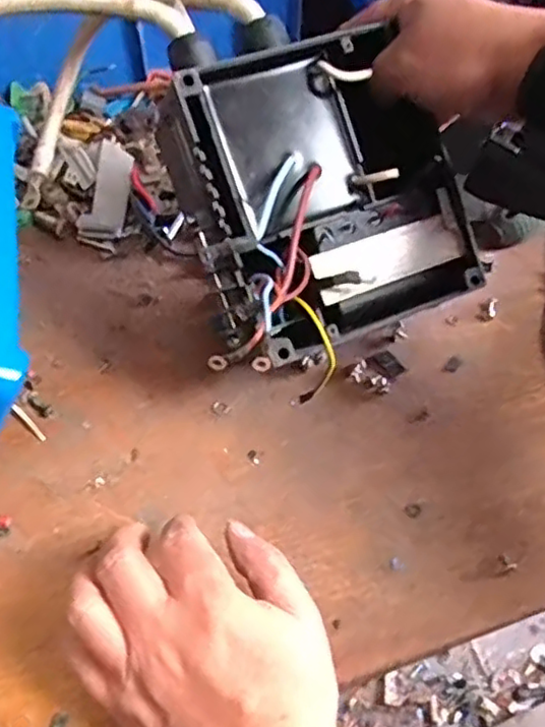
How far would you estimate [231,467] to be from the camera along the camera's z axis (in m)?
0.376

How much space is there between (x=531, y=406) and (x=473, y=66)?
192 millimetres

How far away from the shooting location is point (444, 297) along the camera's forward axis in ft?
1.225

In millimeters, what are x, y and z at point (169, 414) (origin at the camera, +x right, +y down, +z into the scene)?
(-61, 30, 397)

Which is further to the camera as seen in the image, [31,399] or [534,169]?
[31,399]

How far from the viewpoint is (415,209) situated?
0.366m

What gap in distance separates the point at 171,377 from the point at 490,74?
0.238 meters

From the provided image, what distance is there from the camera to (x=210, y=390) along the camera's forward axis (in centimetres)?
40.5

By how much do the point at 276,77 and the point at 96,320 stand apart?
0.192 m

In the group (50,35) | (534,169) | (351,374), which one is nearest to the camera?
(534,169)

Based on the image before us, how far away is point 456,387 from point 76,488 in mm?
226

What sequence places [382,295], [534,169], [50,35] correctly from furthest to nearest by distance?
[50,35], [382,295], [534,169]

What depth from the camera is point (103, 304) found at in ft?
1.488

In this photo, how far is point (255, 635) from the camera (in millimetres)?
270

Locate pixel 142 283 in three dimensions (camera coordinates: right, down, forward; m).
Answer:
(-0.089, -0.055, 0.463)

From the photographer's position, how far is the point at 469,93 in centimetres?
33.1

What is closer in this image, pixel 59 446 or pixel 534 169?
pixel 534 169

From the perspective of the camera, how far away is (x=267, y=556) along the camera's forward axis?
0.305m

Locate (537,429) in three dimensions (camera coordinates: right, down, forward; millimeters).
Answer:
(152, 38, 389)

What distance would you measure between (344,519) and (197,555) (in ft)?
0.346

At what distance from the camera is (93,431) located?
15.36 inches

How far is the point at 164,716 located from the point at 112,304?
0.873 ft

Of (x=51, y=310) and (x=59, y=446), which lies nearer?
(x=59, y=446)
